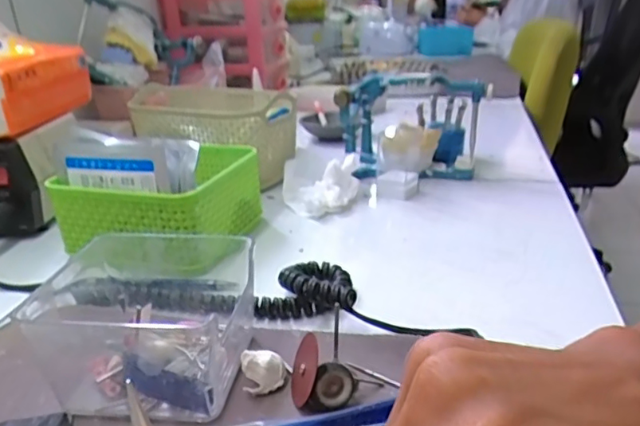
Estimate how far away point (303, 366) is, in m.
0.285
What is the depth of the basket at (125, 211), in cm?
46.9
